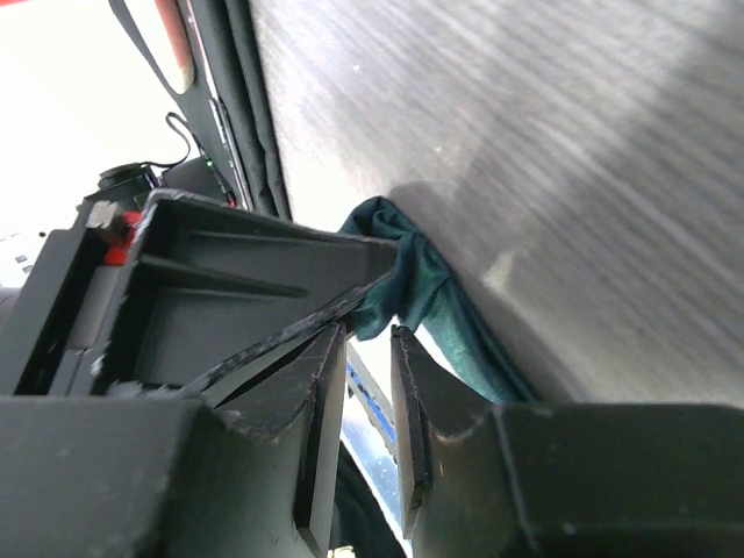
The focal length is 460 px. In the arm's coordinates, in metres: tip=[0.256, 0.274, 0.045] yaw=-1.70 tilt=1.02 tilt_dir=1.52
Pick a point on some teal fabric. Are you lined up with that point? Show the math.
Teal fabric: at (422, 291)
Spot straight below the gripper: (426, 300)
Offset right in the image: about -0.002 m
Offset up in the image: about 0.003 m
Image right, in the arm's axes = (cos(yaw), sin(yaw)) = (cos(-1.70), sin(-1.70)) = (-0.129, -0.992)
Image up, in the arm's axes = (-sin(yaw), cos(yaw)) = (0.992, -0.129)
Move = offset right * image right + offset up * image up = -0.002 * (-0.129, -0.992) + 0.003 * (0.992, -0.129) = (0.003, 0.002) m
Goal = tip + move = (0.256, 0.274) + (0.003, 0.002) = (0.259, 0.276) m
Length of the move = sqrt(0.003^2 + 0.002^2) = 0.004 m
Lined up (within 0.02 m)? 0.004 < 0.02, so yes
